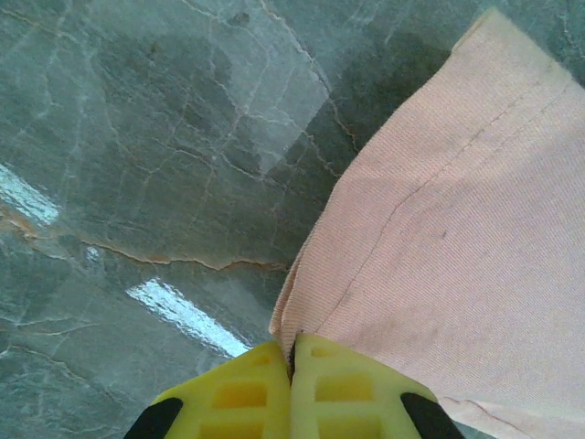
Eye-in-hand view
distance camera to the pink shirt seen at (439, 229) = 4.9 inches
the spot at (183, 391) depth estimate = 2.6 inches
the spot at (484, 91) distance from viewpoint = 4.4 inches
the spot at (438, 96) range from camera = 4.2 inches
estimated depth of the spot at (345, 305) = 4.6 inches
the spot at (558, 162) distance from lens = 5.0 inches
distance from camera to the spot at (313, 300) = 4.3 inches
